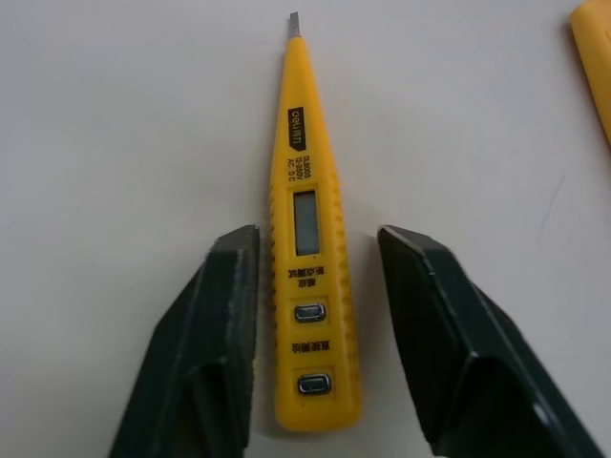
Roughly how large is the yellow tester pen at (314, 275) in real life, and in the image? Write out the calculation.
Actual span: about 10.3 cm
Edge pixels: (309, 57), (319, 431)
Span in the image = sqrt((319 - 309)^2 + (431 - 57)^2) = 374 px
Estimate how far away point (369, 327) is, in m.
0.096
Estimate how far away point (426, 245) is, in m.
0.087
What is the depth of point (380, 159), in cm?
11.3
